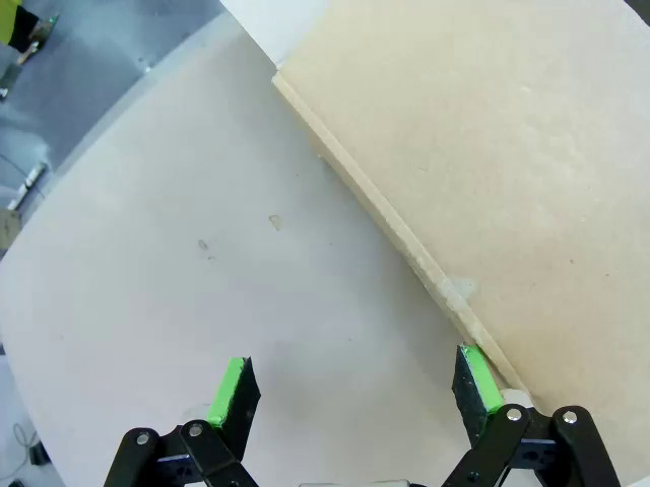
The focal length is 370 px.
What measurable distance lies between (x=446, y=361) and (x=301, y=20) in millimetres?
218

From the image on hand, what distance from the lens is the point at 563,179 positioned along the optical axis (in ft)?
0.332

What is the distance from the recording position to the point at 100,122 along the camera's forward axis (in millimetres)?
1473

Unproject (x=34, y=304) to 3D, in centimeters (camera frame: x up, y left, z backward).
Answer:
(-6.1, 31.5, -30.8)

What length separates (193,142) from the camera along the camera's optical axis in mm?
284

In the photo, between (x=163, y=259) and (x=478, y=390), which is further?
(x=163, y=259)

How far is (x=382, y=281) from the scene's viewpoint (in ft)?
0.787

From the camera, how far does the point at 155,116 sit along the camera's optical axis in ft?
0.975

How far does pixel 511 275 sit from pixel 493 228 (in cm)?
1.8

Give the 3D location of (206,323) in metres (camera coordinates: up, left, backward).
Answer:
(-0.055, 0.088, -0.261)

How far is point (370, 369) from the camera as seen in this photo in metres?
0.234

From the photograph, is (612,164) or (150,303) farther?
(150,303)

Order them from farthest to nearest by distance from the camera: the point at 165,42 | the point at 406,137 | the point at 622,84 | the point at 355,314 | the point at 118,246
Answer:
1. the point at 165,42
2. the point at 118,246
3. the point at 355,314
4. the point at 406,137
5. the point at 622,84

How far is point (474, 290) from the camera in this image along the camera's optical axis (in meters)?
0.125

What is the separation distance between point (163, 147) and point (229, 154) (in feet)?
0.226

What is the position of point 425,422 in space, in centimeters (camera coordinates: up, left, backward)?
(-11.6, -6.7, -22.2)

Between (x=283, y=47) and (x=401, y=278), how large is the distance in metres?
0.157

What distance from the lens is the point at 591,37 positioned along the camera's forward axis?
83 millimetres

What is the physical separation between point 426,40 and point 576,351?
4.92 inches

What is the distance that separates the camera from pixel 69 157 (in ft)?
4.861

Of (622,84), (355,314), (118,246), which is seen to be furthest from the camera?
(118,246)

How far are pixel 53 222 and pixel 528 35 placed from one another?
416 millimetres

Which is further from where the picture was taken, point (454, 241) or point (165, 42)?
point (165, 42)
